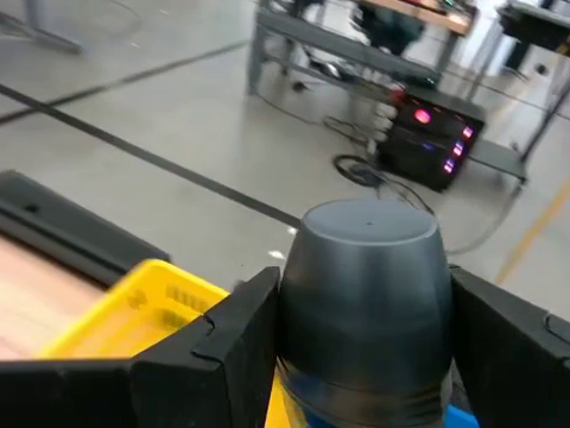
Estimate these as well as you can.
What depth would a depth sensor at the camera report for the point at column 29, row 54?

About 2.46 m.

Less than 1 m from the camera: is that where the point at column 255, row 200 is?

No.

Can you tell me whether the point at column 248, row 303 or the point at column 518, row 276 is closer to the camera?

The point at column 248, row 303.

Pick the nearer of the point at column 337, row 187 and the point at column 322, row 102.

The point at column 337, row 187.

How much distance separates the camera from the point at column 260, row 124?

About 2.37 m.

